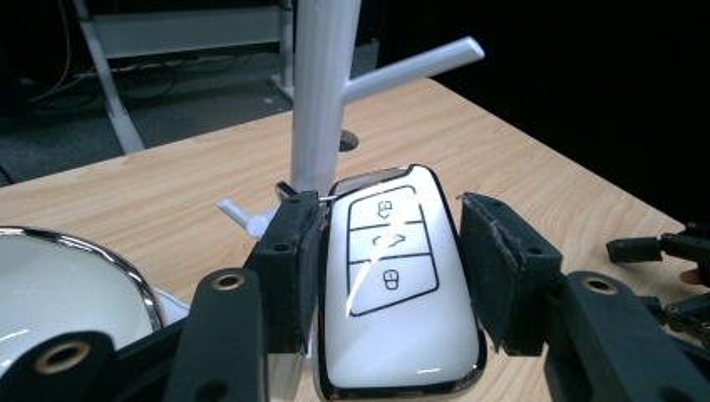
[request] camera distance: the spot at pixel 144,228 less than the spot at pixel 364,248? Yes or no?
[reply] no
[request] I need to know if the spot at pixel 169,257 is closer than 50 centimetres to the camera. Yes or no?
[reply] yes
[request] Estimate depth: the spot at pixel 612,198. Give it in cm. A rough figure will do. Say it as you would aloud.
[reply] forty-four centimetres
[request] Okay, how far behind the spot at pixel 364,377 does the spot at pixel 488,367 sit, in cm? A rough figure will do. Say it as you would aloud.
[reply] eighteen centimetres
